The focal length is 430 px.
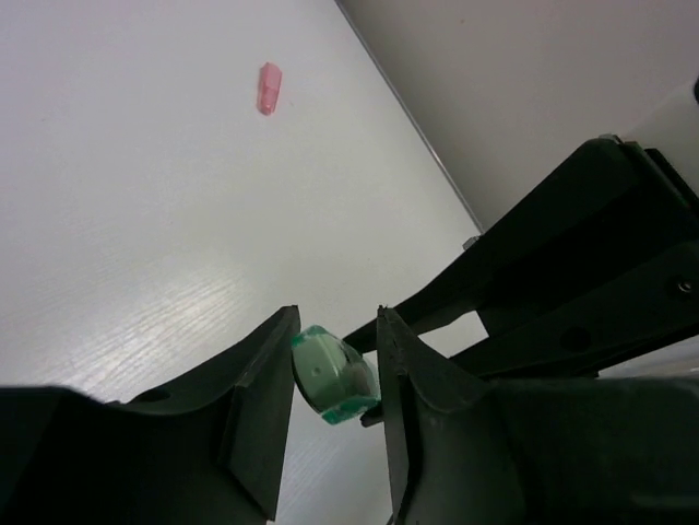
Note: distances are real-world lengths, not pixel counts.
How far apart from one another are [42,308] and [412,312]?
1.012 feet

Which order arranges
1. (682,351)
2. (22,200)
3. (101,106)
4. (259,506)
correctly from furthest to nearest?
1. (682,351)
2. (101,106)
3. (22,200)
4. (259,506)

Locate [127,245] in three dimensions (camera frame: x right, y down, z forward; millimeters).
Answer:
(-206, -16, 387)

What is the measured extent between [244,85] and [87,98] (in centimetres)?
19.9

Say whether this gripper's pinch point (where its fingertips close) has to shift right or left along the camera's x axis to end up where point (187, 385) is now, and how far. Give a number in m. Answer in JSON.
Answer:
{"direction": "left", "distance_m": 0.025}

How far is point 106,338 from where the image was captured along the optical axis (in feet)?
1.143

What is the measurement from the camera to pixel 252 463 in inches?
3.30

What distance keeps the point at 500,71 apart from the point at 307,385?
31.98 inches

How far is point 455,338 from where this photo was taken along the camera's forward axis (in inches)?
25.74

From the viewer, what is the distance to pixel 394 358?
100 millimetres

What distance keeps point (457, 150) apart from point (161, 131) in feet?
1.997

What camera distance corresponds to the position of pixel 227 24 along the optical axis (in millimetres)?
580

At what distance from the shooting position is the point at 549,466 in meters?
0.030

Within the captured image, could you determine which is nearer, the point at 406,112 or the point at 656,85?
the point at 656,85

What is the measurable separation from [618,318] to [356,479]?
0.393 meters

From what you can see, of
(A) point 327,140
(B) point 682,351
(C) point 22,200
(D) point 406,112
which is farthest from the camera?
(D) point 406,112

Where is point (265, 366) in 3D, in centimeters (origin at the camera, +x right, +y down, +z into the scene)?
(-2.0, 2.3, 9.6)

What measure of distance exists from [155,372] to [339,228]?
0.970 feet

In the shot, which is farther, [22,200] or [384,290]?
[384,290]

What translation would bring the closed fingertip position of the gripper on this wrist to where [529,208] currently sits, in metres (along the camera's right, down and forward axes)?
(0.070, -0.038, 0.004)

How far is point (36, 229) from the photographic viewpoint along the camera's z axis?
1.128 feet

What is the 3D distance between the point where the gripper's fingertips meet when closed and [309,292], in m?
0.357

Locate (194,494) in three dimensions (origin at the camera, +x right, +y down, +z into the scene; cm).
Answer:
(-2.3, 3.3, 6.1)

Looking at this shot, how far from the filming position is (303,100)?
2.053 feet

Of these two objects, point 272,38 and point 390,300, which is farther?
point 272,38

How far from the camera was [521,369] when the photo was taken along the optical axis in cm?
16.3

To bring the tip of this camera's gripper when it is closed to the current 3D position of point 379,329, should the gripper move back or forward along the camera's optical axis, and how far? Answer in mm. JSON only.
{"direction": "back", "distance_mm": 24}
